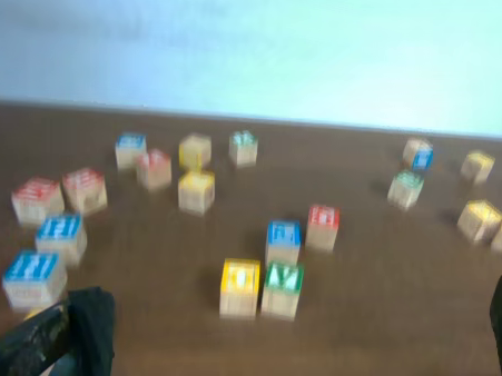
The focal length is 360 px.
Would the block @ x=242, y=270 turn out narrow enough for fingers spreading to 1.6 cm? Answer yes or no.
Answer:
No
Where the small cube @ x=61, y=237 is the reference, is the block @ x=242, y=270 right or left of it in the photo?
Answer:
Right
